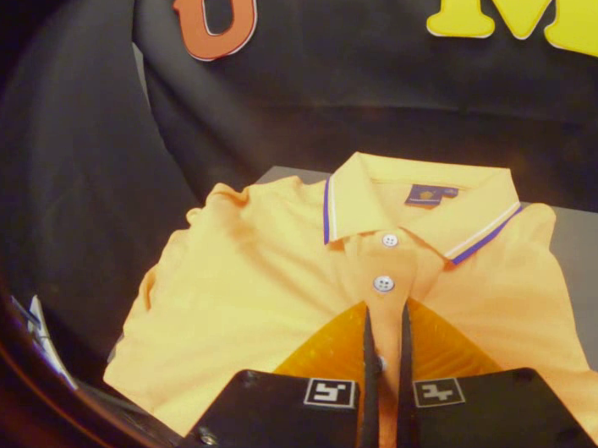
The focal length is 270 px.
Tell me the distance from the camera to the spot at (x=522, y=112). Roughly 318 mm
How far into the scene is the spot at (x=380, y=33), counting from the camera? Roughly 328 mm
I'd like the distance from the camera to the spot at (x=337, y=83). Roughly 443 mm
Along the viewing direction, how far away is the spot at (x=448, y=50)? Roughly 299 mm
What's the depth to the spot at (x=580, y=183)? Roughly 351 mm
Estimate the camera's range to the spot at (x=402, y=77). Roughly 379 mm
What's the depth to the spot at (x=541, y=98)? Roughly 275 mm
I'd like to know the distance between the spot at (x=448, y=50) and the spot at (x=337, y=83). Roughly 215 mm
